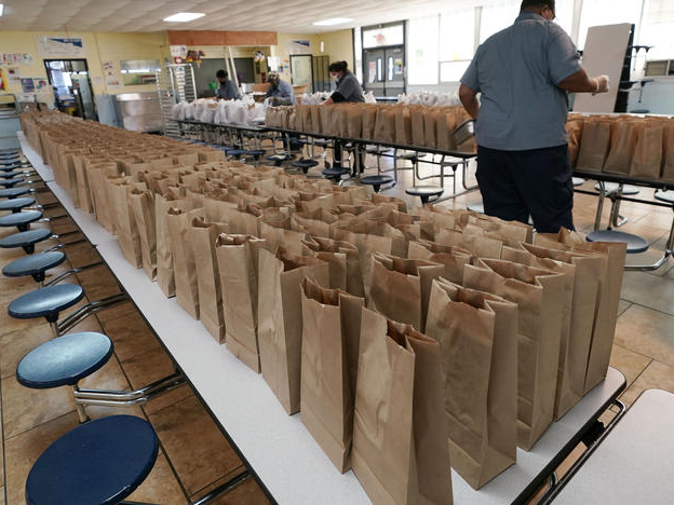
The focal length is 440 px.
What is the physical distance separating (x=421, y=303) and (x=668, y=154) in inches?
102

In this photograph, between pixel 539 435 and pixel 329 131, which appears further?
pixel 329 131

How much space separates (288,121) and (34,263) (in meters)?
4.03

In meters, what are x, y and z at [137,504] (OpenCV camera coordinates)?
(-0.50, 0.64, 1.11)

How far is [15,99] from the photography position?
37.1 feet

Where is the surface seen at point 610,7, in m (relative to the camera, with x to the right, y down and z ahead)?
(5.81, -5.22, 9.47)

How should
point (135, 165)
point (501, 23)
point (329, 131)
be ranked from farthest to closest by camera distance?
point (501, 23)
point (329, 131)
point (135, 165)

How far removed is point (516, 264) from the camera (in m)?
0.78

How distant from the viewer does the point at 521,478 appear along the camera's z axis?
733 millimetres

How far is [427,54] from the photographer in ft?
45.2

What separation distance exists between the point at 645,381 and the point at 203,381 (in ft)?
6.67

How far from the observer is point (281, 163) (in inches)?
289

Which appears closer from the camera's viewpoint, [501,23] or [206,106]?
[206,106]

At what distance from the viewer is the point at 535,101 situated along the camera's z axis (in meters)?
2.39

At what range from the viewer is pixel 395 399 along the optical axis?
0.61 meters

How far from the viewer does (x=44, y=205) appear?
17.9ft

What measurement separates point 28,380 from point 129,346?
1.17 m

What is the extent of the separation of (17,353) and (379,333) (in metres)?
2.72

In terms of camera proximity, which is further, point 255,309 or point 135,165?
point 135,165

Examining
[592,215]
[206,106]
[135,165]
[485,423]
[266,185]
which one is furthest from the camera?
[206,106]

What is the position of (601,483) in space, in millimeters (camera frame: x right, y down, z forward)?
(455, 399, 768)

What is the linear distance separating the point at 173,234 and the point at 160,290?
299 mm

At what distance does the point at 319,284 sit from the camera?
0.84 metres
